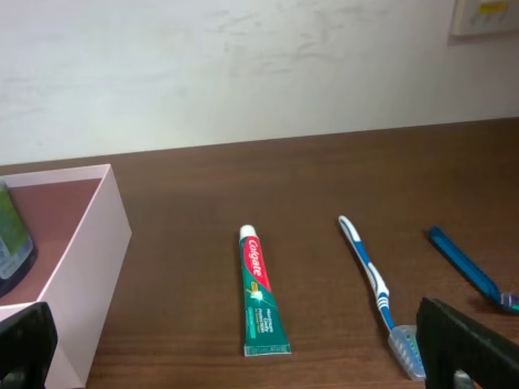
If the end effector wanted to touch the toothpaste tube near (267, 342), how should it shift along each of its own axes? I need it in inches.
right 1.2, then down 5.6, then forward 4.9
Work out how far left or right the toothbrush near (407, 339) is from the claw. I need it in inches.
right 1.8
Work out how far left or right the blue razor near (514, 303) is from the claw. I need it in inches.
right 8.7
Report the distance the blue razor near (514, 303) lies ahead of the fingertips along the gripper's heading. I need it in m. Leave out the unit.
0.142
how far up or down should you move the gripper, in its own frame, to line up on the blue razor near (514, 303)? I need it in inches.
down 4.8
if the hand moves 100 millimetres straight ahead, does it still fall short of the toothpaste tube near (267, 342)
yes
